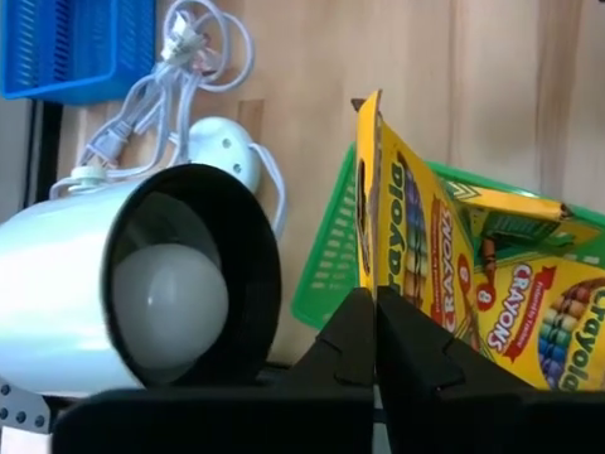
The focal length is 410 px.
Which one is farther, camera-wise: the surface at 17,237 or the surface at 555,32?
The surface at 555,32.
Depth of the surface at 159,226 from the viewer, in m?
About 0.213m.
Now find how far the surface at 17,237 is from the surface at 603,343. (Unit: m)
About 0.259m.
From the camera, how far is the surface at 603,343, in m?
About 0.170m.
How far off is the surface at 295,310 from whoever took this picture, in m?
About 0.241m.
Tell me how far into the scene the surface at 324,353 sits, measured from the camera. (Unit: m)
About 0.068m.
Depth estimate for the surface at 348,203, please. (Unit: m)
About 0.249m.
distance the surface at 555,32 and the surface at 348,203
(Unit: m)
About 0.174m.
